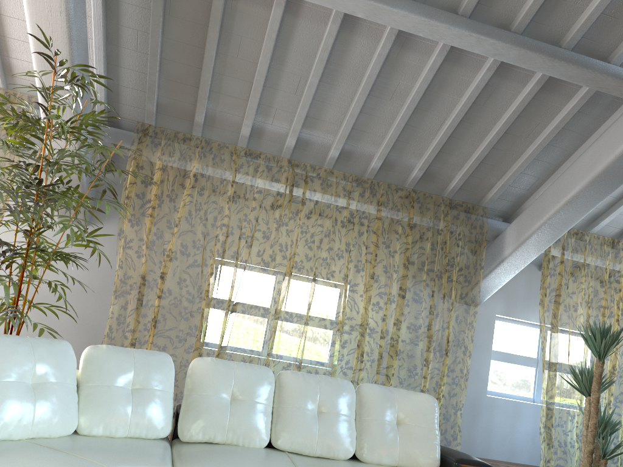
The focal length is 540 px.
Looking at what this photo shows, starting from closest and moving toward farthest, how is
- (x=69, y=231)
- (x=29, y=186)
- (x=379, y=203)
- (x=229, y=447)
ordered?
1. (x=229, y=447)
2. (x=29, y=186)
3. (x=69, y=231)
4. (x=379, y=203)

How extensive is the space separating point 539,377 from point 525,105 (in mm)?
3538

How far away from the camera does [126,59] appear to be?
4.43m

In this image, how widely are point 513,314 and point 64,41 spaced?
5.36m

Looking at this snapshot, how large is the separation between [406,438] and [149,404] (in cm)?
139

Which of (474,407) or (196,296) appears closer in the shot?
(474,407)

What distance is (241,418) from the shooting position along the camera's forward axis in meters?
2.77

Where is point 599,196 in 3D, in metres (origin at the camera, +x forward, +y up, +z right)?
(4.59, 0.31, 2.45)

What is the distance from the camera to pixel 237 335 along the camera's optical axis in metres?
9.04

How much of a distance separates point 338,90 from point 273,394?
2680 millimetres

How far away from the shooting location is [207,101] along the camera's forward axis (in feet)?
15.6

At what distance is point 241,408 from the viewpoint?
2.79 metres

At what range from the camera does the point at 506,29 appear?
4011mm

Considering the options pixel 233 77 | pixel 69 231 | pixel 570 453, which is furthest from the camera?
pixel 570 453

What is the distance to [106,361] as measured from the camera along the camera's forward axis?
265 centimetres

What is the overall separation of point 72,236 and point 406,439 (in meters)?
2.25

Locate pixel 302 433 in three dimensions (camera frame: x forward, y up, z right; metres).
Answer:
(2.83, -1.05, -0.05)

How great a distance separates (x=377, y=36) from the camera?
4.12 m

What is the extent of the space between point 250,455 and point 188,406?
1.36 feet

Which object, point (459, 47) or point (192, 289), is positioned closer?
point (459, 47)

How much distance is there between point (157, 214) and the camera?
11159mm

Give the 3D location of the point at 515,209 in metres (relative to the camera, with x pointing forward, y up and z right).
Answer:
(5.69, 0.25, 2.15)

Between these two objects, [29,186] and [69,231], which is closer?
[29,186]
